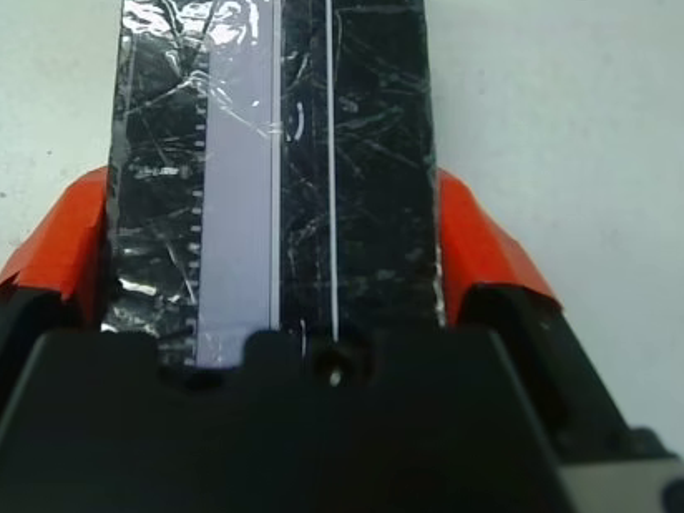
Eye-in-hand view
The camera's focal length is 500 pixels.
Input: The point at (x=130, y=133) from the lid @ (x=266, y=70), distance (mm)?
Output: 32 mm
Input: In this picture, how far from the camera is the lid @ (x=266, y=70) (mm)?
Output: 102 mm
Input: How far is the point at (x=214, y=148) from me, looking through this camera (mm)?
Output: 99 mm
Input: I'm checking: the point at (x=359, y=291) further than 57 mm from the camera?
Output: Yes
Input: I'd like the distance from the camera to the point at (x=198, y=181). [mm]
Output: 97 mm
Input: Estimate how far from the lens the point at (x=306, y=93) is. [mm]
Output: 102 mm
